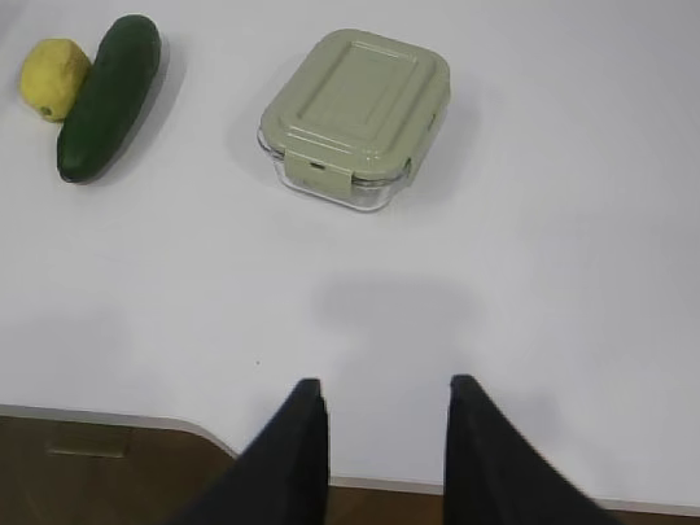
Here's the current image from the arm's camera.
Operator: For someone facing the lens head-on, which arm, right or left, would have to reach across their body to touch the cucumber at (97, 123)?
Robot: Left.
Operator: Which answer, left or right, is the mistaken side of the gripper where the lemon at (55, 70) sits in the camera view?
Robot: Right.
